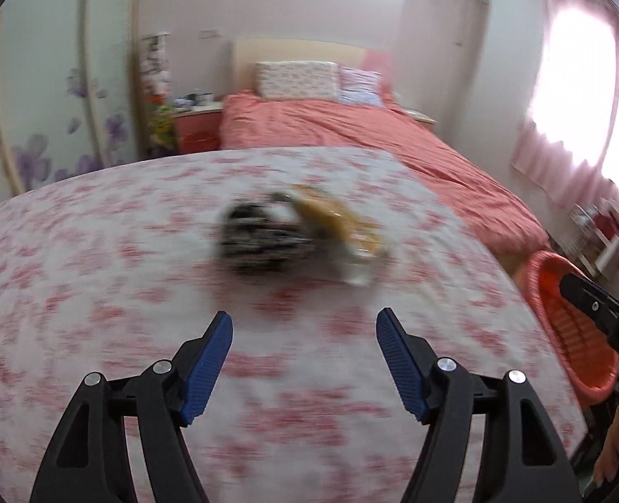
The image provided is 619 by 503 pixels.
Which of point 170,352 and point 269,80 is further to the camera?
point 269,80

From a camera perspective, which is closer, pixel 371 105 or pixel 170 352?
pixel 170 352

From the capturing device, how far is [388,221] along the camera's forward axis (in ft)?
1.01

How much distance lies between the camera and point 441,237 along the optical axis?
11.71 inches

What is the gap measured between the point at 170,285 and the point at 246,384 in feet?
0.36

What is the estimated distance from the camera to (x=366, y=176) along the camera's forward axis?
38.9cm

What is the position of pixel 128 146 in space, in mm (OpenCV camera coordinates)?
(-1499, -872, 1652)

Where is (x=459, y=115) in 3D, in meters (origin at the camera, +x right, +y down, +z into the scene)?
(1.874, -1.674, 2.520)

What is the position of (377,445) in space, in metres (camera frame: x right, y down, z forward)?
(0.044, 0.125, 0.130)

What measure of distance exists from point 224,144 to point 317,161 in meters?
1.08

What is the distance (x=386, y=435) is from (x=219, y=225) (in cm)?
25.0

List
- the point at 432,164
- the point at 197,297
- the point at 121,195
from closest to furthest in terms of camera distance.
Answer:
the point at 197,297, the point at 121,195, the point at 432,164

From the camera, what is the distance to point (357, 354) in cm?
18.0

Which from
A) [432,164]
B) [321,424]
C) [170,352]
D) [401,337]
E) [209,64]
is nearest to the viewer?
[401,337]

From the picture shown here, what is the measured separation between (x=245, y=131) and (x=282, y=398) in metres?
1.37

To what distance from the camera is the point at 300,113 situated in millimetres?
1577

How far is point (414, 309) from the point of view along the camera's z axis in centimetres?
21.5

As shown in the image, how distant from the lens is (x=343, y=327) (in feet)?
0.65

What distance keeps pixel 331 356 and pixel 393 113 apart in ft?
7.35

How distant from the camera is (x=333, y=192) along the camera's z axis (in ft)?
1.12

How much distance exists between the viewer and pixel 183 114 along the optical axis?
1.65m

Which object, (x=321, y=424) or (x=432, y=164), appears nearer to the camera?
(x=321, y=424)

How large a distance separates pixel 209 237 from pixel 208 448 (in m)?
0.20
